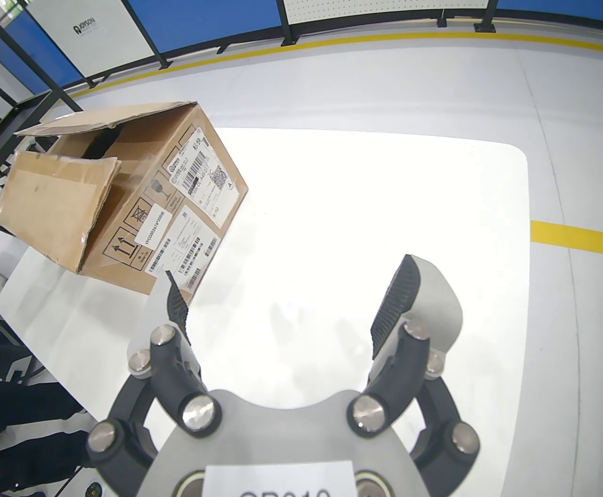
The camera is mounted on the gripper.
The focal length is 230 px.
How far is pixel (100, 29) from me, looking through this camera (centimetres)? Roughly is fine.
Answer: Roughly 211 centimetres.
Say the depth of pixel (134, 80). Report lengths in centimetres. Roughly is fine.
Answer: Approximately 244 centimetres.
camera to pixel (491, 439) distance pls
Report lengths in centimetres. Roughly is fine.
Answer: Its depth is about 20 centimetres.
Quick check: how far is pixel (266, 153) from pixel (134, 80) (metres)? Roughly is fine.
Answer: Straight line: 3.17 metres.
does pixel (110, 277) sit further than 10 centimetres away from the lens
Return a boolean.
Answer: True
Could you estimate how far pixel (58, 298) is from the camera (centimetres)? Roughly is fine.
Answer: 43 centimetres or so.
